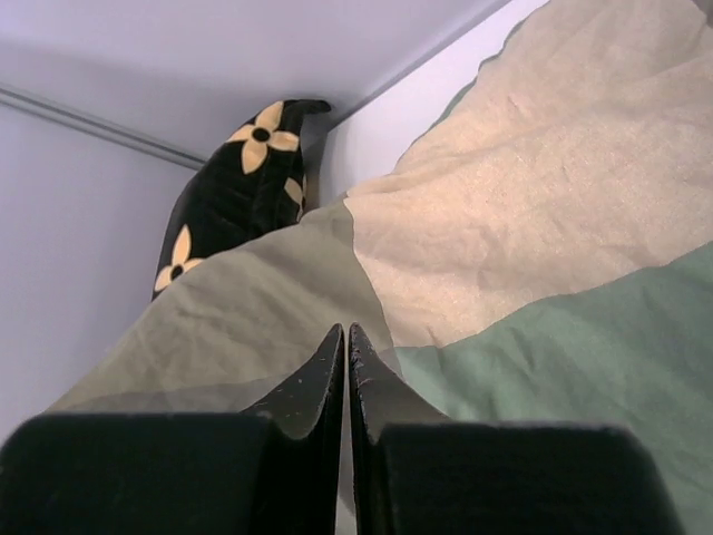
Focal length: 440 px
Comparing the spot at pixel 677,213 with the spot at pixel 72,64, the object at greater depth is the spot at pixel 72,64.
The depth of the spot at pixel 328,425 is 7 centimeters.
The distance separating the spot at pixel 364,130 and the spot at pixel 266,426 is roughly 67 centimeters.
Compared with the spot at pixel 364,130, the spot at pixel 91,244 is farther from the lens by 18 centimeters.
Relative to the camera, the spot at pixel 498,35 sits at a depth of 49 centimeters.
